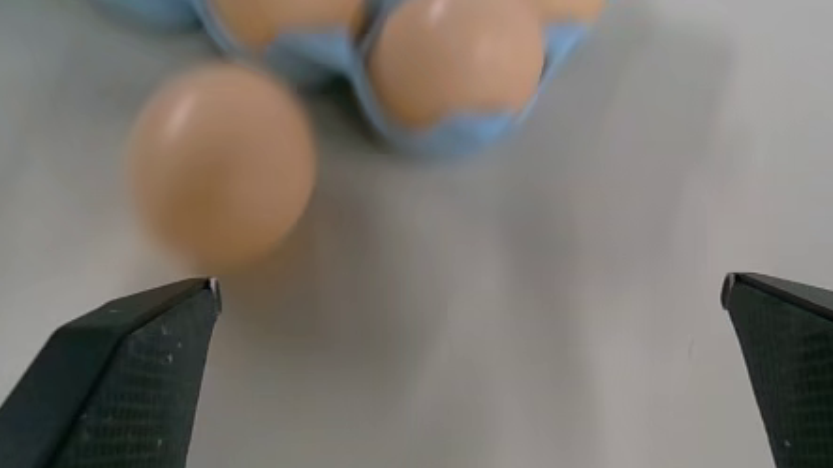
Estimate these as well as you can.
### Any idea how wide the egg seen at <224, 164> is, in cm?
4.0 centimetres

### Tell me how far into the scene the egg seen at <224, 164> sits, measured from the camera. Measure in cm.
15.2 centimetres

